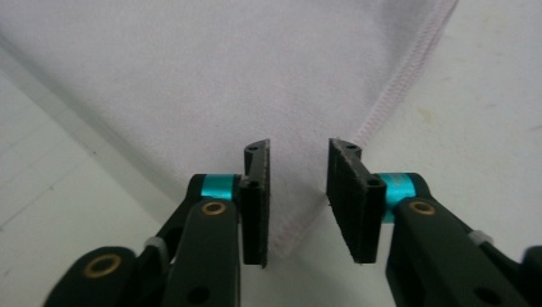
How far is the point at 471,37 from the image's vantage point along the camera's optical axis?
0.18 metres

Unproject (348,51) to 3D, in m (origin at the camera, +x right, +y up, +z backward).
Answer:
(0.049, 0.064, -0.175)

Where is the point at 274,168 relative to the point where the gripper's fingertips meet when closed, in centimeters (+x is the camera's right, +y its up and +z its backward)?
(-0.7, -0.1, -2.0)

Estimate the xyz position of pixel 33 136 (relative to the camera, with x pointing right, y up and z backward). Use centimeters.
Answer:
(-12.6, 0.9, -14.7)

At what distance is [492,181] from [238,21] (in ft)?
0.58

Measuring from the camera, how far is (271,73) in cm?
16.6

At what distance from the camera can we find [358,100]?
153 mm

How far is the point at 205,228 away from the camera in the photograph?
62 millimetres

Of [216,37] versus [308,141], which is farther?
[216,37]

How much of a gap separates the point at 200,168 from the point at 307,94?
7.2cm

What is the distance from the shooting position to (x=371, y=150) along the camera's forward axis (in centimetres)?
13.6

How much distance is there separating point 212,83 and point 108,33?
0.311ft

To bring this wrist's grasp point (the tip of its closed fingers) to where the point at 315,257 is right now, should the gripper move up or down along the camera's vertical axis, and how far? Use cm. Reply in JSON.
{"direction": "down", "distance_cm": 3.5}

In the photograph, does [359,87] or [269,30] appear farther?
[269,30]

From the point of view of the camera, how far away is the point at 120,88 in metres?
0.16

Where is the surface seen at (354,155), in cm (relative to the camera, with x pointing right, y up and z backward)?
(2.7, -0.1, -9.0)

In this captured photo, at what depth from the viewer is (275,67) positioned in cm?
16.9

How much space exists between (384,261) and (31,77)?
0.728 feet

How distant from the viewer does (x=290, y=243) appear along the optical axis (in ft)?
0.37

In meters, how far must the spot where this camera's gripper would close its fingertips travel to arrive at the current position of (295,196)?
0.02

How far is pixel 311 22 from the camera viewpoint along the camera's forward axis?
7.55 inches

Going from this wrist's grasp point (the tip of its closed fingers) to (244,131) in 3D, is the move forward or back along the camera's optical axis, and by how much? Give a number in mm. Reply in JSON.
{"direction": "forward", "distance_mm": 32}

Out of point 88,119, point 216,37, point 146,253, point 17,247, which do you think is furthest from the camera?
point 216,37

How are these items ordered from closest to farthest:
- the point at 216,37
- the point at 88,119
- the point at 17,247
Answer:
the point at 17,247 < the point at 88,119 < the point at 216,37

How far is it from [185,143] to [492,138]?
15.4 cm

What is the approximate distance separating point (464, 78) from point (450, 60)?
1.6 centimetres

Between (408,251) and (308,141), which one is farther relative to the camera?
(308,141)
